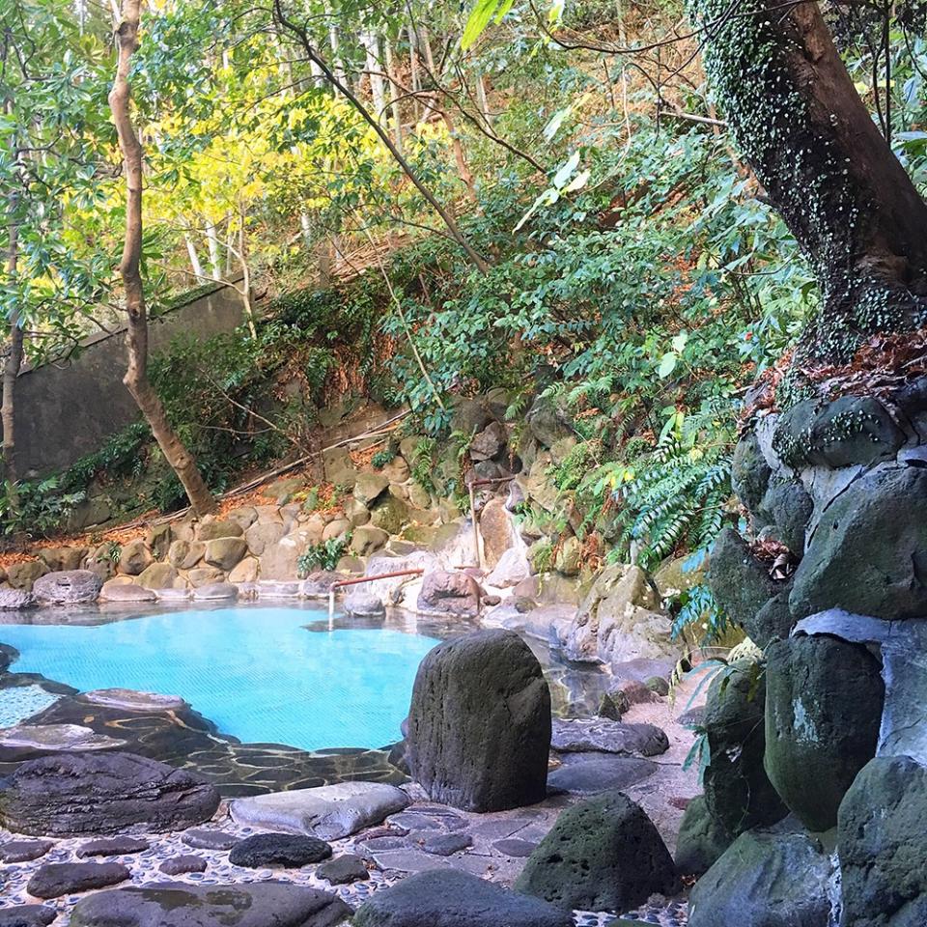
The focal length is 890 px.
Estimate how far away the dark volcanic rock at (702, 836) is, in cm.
303.1
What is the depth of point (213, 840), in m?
3.717
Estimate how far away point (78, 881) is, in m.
3.273
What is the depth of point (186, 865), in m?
3.439
